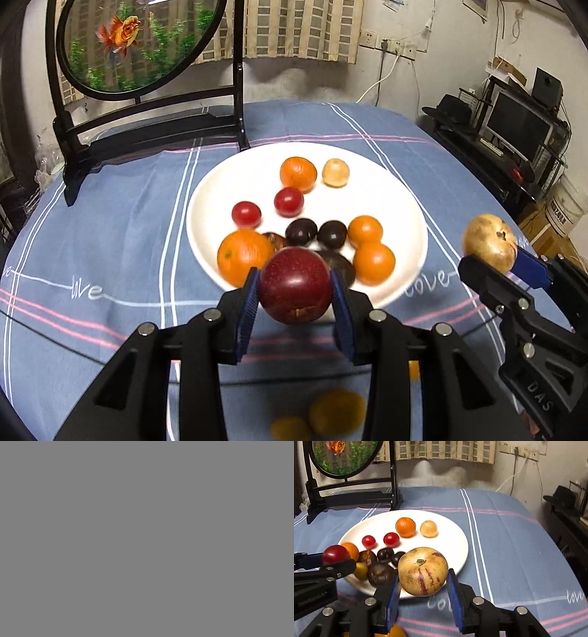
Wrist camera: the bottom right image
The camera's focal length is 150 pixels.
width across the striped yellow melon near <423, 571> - 0.04 m
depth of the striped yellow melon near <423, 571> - 0.10 m
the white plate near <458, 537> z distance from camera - 0.29 m
